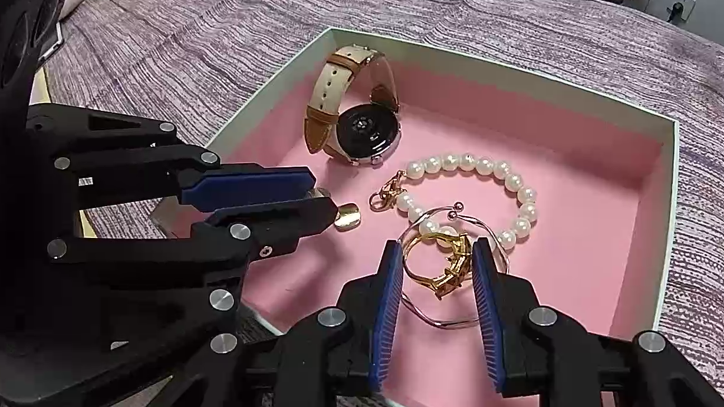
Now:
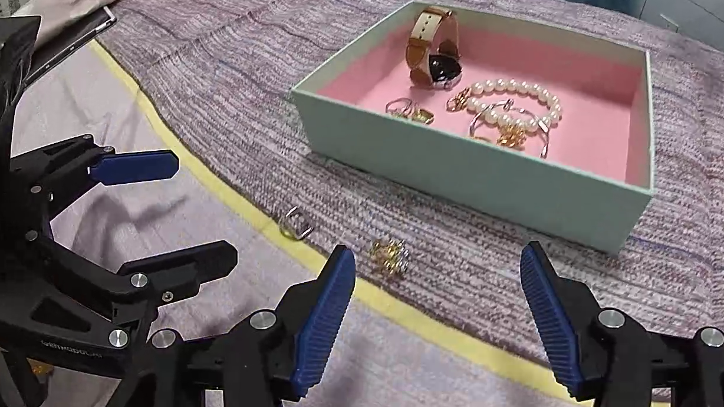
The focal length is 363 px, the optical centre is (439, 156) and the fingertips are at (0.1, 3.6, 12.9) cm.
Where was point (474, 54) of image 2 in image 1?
[420, 102]
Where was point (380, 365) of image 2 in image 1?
out of view
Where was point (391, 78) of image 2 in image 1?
[303, 147]
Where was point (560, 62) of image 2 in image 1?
[543, 119]
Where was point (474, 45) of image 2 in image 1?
[418, 90]
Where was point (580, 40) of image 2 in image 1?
[572, 94]
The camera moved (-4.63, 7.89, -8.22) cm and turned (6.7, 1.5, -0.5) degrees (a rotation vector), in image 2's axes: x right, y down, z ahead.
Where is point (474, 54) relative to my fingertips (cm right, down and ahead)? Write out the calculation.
Same point in image 1: (420, 102)
Lens distortion: small
With the camera's turn undone = (420, 102) rotated by (-6.7, -1.5, 0.5) degrees = (411, 145)
Disparity in y = 145 - 54 = 91 px
Pixels from centre = 145 - 156 = -11 px
Depth = (focal length * move down - pixels from centre * move ahead) / disparity = (363 * 7.89 - (-11) * (-8.22)) / 91 = (2864.07 - 90.42) / 91 = 2773.65 / 91 = 30.5 cm
Right of the camera ~ 3.0 cm
Down from the camera ~ -8.8 cm
From the fingertips = (right, down, depth) - fingertips = (3.0, -8.8, 30.5) - (0.1, 3.6, 12.9) = (2.9, -12.4, 17.6) cm
Would closing now pinch that exact spot? no
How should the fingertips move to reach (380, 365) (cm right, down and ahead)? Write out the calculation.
Same point in image 1: out of view, so can't triangulate
Depth ~ 13.3 cm
Right of the camera ~ -2.5 cm
Down from the camera ~ 8.8 cm
From the fingertips = (right, down, depth) - fingertips = (-2.5, 8.8, 13.3) - (0.1, 3.6, 12.9) = (-2.6, 5.2, 0.4) cm
Would closing now pinch that exact spot? no
